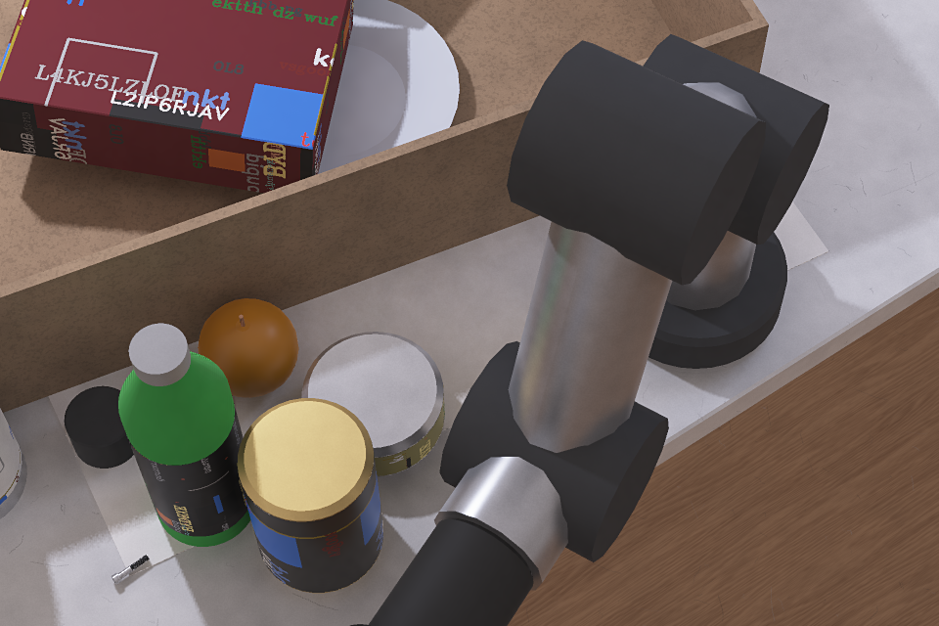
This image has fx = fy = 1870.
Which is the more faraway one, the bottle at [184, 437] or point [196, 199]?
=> It would be point [196, 199].
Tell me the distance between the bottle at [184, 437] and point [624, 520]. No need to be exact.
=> Close to 25 cm.
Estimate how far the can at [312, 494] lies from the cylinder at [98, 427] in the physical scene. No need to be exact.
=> Looks like 18 cm.
